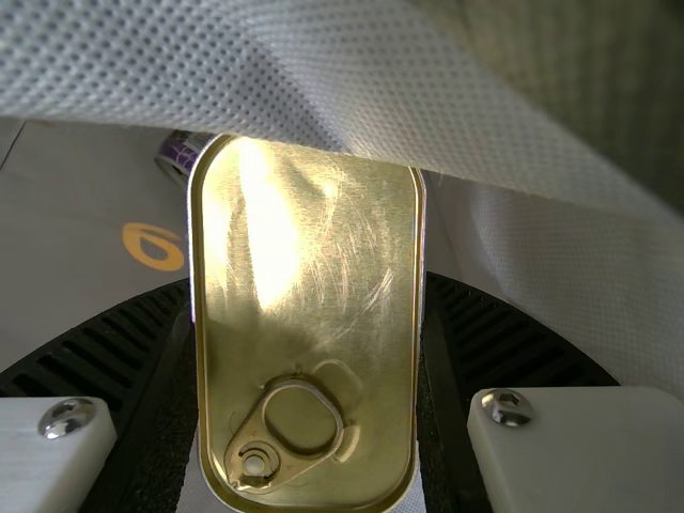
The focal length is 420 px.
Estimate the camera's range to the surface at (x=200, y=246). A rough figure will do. 10 cm
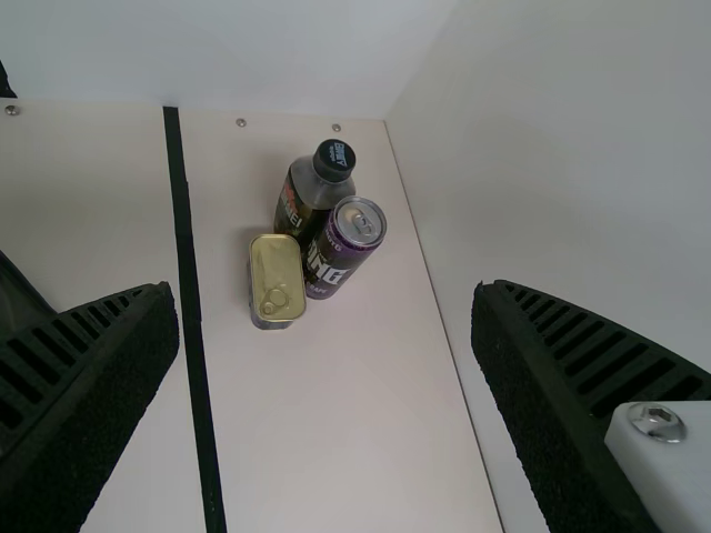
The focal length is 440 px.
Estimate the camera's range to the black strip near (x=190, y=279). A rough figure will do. 49 cm
